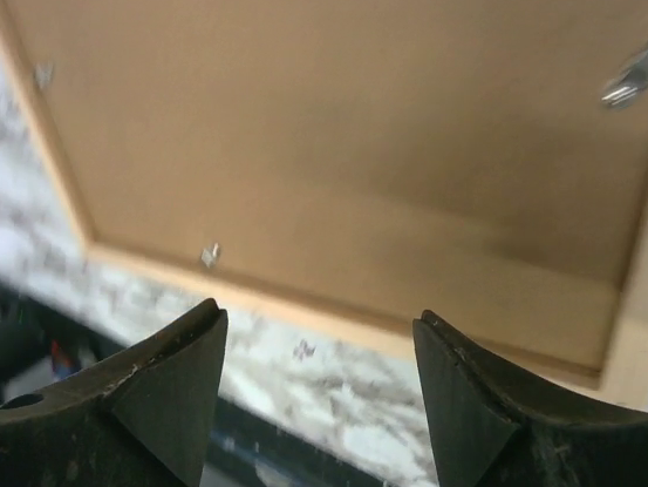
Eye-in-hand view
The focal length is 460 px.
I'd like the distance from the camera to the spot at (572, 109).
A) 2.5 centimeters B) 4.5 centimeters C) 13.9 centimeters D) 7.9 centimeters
C) 13.9 centimeters
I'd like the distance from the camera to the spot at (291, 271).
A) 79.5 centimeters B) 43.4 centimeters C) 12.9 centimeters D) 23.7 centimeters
D) 23.7 centimeters
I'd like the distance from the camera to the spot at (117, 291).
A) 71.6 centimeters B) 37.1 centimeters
B) 37.1 centimeters
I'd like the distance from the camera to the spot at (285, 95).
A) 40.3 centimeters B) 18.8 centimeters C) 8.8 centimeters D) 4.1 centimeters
B) 18.8 centimeters
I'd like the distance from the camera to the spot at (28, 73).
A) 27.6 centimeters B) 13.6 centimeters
A) 27.6 centimeters
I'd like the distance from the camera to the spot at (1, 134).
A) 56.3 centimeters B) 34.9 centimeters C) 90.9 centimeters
B) 34.9 centimeters
